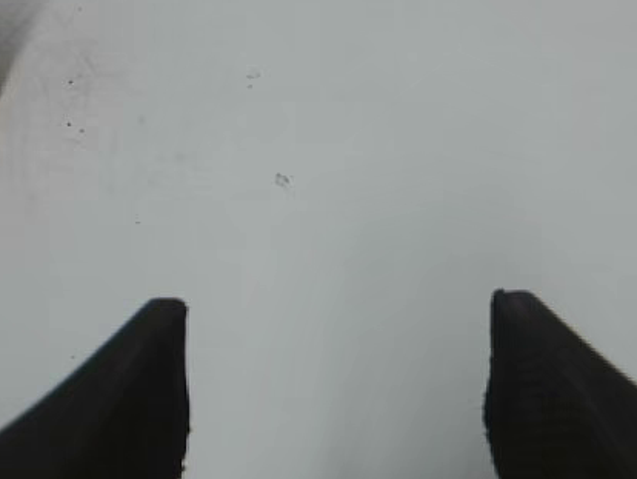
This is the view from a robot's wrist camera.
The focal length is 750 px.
> Can you tell if the point at 557,407 is more than 20 centimeters away from the camera?
Options: No | Yes
No
> Determine whether the point at 486,355 is located at a distance greater than 51 centimeters from the camera.
Options: No | Yes
No
> Can you see whether the point at 393,71 or the point at 140,444 is farther from the camera?
Options: the point at 393,71 | the point at 140,444
the point at 393,71
> the depth at the point at 271,150?
Options: 43 centimeters | 22 centimeters | 84 centimeters
43 centimeters
> what depth is the point at 268,253 at
Options: 19 centimeters | 27 centimeters | 39 centimeters
39 centimeters
